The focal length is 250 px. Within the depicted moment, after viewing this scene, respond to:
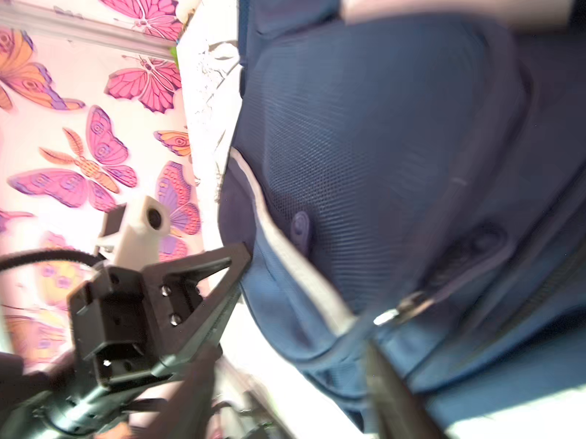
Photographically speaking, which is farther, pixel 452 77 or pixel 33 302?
pixel 33 302

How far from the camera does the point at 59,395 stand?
0.145 meters

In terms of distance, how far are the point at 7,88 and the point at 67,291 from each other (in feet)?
1.246

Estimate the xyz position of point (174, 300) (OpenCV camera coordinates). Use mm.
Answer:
(-80, 51, 167)

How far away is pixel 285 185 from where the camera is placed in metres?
0.152

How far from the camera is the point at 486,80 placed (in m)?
0.081

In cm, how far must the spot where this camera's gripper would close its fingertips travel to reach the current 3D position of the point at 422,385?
7.0

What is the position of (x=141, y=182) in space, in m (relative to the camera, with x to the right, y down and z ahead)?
(-0.365, -0.085, 0.588)

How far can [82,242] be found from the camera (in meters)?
0.523

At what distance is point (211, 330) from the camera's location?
0.543ft

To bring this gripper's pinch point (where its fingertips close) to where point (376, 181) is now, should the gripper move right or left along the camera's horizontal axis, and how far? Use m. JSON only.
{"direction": "right", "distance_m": 0.038}

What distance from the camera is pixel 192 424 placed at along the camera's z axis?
0.070 m

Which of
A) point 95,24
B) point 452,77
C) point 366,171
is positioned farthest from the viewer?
point 95,24

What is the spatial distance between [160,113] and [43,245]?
1.185 ft

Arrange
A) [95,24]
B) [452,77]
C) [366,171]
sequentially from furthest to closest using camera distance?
[95,24] → [366,171] → [452,77]

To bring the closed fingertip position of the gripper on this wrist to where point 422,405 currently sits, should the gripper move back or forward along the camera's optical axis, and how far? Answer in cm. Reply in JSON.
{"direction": "back", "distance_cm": 3.0}

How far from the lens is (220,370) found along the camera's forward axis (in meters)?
0.665

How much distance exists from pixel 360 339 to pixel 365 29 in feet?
0.435

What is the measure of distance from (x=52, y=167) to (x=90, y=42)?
0.851 ft

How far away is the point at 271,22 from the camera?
17.8cm

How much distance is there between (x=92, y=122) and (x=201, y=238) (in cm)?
34.4

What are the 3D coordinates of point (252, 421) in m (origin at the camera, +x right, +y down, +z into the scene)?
(-0.081, 0.379, 0.503)

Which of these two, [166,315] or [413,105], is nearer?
[413,105]

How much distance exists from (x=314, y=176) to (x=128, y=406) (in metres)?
0.183

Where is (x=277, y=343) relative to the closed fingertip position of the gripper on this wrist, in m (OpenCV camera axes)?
(-0.006, 0.015, 0.041)

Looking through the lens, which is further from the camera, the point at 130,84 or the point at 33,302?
the point at 130,84

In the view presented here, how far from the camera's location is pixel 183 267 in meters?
0.173
